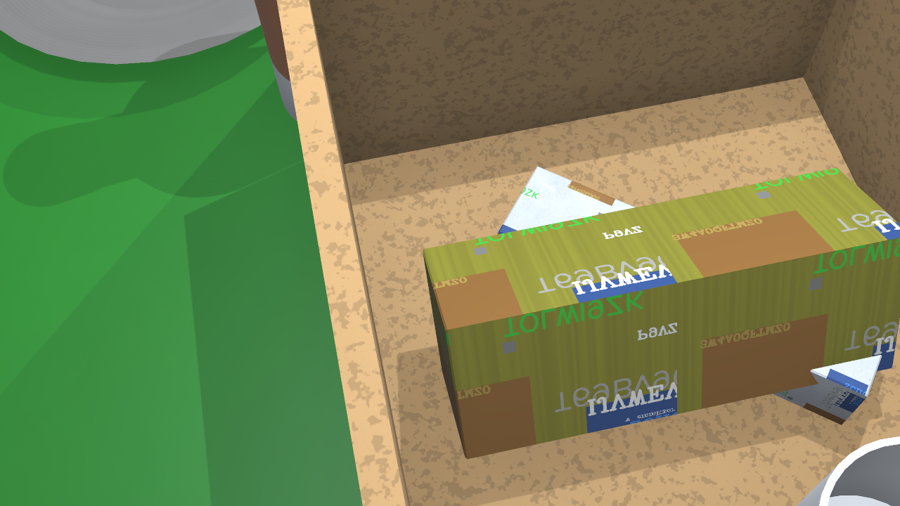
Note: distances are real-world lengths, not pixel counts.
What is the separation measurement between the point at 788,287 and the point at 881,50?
0.153 m

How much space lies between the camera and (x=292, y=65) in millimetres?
390

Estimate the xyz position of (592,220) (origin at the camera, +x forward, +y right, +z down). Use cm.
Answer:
(46.9, 6.7, -1.5)

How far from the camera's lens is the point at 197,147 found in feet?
1.906

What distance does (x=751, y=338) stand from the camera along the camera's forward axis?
44.3 centimetres

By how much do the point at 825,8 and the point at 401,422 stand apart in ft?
1.034

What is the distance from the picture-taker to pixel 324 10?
0.462m

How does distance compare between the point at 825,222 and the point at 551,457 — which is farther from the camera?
the point at 551,457

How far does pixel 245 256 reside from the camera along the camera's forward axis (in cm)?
54.4

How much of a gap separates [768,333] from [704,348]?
0.097 feet

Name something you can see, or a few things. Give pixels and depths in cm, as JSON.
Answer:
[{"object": "box", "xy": [661, 308], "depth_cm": 42.5}]

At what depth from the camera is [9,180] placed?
573 mm

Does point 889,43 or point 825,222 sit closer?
point 825,222

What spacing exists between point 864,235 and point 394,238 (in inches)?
9.32

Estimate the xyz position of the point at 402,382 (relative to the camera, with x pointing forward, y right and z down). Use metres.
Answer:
(0.503, -0.024, 0.065)

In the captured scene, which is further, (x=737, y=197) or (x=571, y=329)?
(x=737, y=197)

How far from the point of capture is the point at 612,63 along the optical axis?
0.542 m

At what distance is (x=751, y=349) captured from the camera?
44.6 cm
